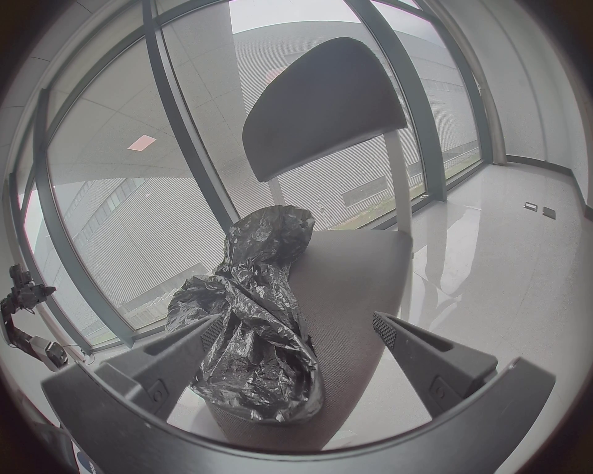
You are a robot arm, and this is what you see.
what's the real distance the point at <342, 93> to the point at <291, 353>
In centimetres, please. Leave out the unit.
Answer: 32.9
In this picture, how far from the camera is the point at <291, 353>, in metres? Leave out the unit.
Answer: 0.109
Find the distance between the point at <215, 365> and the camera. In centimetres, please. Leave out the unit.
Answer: 14.1
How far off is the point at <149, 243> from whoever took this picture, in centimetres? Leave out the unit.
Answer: 80.2
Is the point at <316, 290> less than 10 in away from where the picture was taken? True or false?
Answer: true
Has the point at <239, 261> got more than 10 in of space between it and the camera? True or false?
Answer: false
